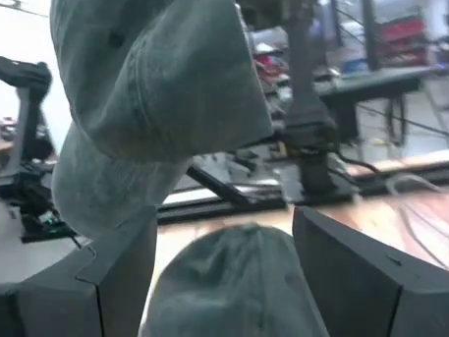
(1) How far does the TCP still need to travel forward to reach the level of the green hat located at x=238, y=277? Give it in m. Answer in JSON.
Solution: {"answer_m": 0.116}
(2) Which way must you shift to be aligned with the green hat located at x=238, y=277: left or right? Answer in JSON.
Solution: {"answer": "right"}
